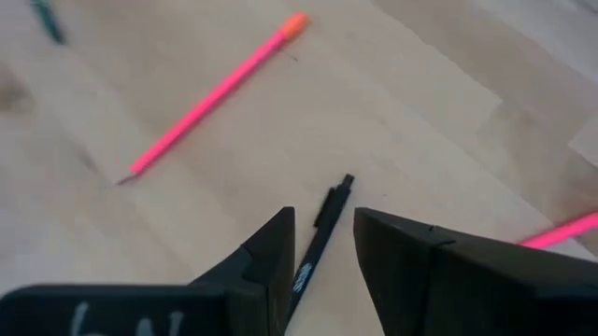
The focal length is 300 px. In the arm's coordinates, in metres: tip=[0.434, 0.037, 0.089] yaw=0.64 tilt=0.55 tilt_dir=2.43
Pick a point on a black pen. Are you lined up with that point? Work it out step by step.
Black pen: pixel (321, 232)
Where the gripper would land: (332, 221)
Offset right in the picture ~ -0.007 m
Offset up in the picture ~ -0.007 m
Picture right, in the arm's axes = (cos(yaw), sin(yaw)) = (cos(0.64), sin(0.64)) = (0.802, 0.597)
Picture up, in the arm's axes = (-sin(yaw), cos(yaw)) = (-0.597, 0.802)
Move = offset right * picture right + offset up * picture up = -0.007 * (0.802, 0.597) + (-0.007) * (-0.597, 0.802) = (-0.001, -0.010) m
New position = tip + move = (0.434, 0.037) + (-0.001, -0.010) = (0.433, 0.027) m
Length of the move = sqrt((-0.001)**2 + (-0.010)**2) = 0.010 m
Lined up (within 0.02 m)? 0.010 < 0.02, so yes
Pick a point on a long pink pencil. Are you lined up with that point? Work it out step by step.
Long pink pencil: pixel (210, 98)
Where the gripper would land: (332, 221)
Offset right in the picture ~ -0.089 m
Offset up in the picture ~ 0.093 m
Picture right, in the arm's axes = (cos(yaw), sin(yaw)) = (cos(0.64), sin(0.64)) = (0.802, 0.597)
Picture up, in the arm's axes = (-sin(yaw), cos(yaw)) = (-0.597, 0.802)
Move = offset right * picture right + offset up * picture up = -0.089 * (0.802, 0.597) + 0.093 * (-0.597, 0.802) = (-0.127, 0.021) m
New position = tip + move = (0.434, 0.037) + (-0.127, 0.021) = (0.307, 0.058) m
Length of the move = sqrt((-0.127)**2 + 0.021**2) = 0.129 m
Lined up (within 0.02 m)? 0.129 >= 0.02, so no
